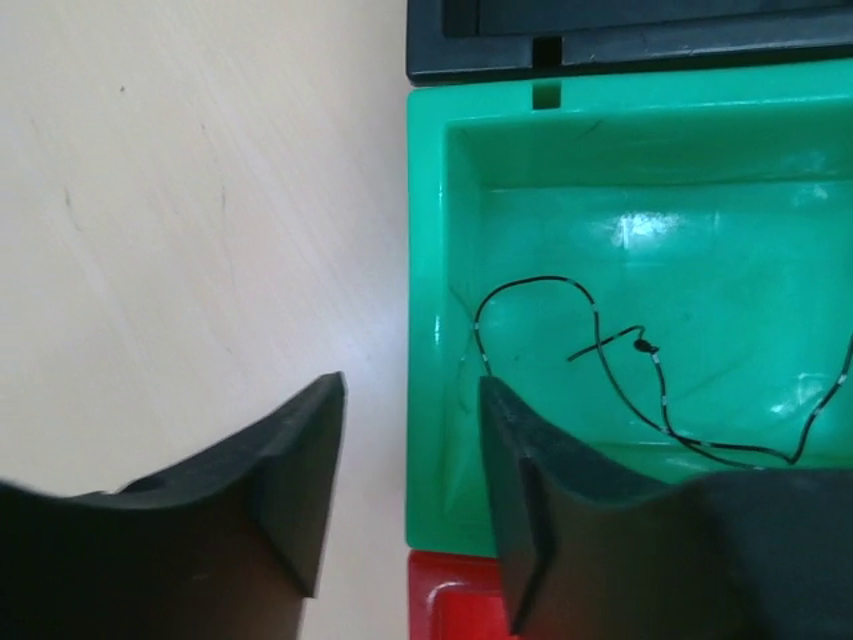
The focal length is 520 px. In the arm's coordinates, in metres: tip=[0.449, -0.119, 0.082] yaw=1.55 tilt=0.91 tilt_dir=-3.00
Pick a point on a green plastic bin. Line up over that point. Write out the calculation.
Green plastic bin: at (688, 194)
Where the gripper would land: (409, 384)
Offset right in the picture ~ 0.090 m
Offset up in the picture ~ 0.064 m
Picture right, in the arm's axes = (cos(yaw), sin(yaw)) = (cos(1.55), sin(1.55)) = (0.021, 1.000)
Picture up, in the arm's axes = (-sin(yaw), cos(yaw)) = (-1.000, 0.021)
Move = offset right * picture right + offset up * picture up = 0.090 * (0.021, 1.000) + 0.064 * (-1.000, 0.021) = (-0.062, 0.091) m
Target = tip + move = (0.449, -0.119) + (-0.062, 0.091) = (0.387, -0.028) m
Length of the move = sqrt((-0.062)**2 + 0.091**2) = 0.110 m
Lined up already (within 0.02 m)? 0.110 >= 0.02, so no
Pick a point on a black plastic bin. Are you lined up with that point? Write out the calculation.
Black plastic bin: at (463, 40)
Where the gripper would land: (409, 384)
Offset right in the picture ~ 0.018 m
Offset up in the picture ~ 0.085 m
Picture right, in the arm's axes = (cos(yaw), sin(yaw)) = (cos(1.55), sin(1.55)) = (0.021, 1.000)
Picture up, in the arm's axes = (-sin(yaw), cos(yaw)) = (-1.000, 0.021)
Move = offset right * picture right + offset up * picture up = 0.018 * (0.021, 1.000) + 0.085 * (-1.000, 0.021) = (-0.085, 0.020) m
Target = tip + move = (0.449, -0.119) + (-0.085, 0.020) = (0.364, -0.099) m
Length of the move = sqrt((-0.085)**2 + 0.020**2) = 0.087 m
Lined up (within 0.02 m)? 0.087 >= 0.02, so no
